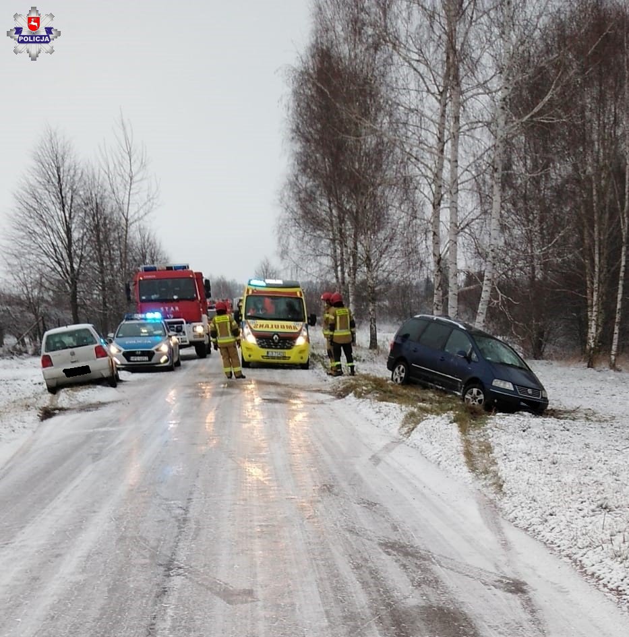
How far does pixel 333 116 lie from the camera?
21.2 meters

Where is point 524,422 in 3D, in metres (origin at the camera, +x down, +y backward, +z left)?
(1.53, -8.75, -3.07)

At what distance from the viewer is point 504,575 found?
13.5ft

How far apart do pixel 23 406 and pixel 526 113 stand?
49.2ft

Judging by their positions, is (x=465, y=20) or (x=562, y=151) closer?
(x=465, y=20)

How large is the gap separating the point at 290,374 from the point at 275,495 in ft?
35.4

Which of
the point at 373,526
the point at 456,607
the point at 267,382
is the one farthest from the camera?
the point at 267,382

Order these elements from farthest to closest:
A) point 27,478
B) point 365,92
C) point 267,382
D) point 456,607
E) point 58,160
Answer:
point 58,160
point 365,92
point 267,382
point 27,478
point 456,607

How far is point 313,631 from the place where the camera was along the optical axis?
128 inches

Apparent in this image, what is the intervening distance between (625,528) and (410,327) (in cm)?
936

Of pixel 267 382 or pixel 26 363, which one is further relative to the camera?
pixel 26 363

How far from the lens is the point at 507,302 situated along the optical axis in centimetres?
2656

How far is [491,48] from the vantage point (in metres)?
14.6

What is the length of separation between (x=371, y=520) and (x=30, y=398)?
387 inches

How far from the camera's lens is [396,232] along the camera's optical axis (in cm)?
2434

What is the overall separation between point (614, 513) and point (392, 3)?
14.0m

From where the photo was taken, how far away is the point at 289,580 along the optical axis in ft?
12.8

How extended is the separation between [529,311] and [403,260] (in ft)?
19.8

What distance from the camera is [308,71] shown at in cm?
2084

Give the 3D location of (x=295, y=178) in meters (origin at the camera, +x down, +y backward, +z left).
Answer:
(-6.64, -28.28, 0.89)

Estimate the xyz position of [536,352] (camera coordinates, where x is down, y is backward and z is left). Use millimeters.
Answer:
(1552, -26953, -10011)

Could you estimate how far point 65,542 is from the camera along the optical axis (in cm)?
450
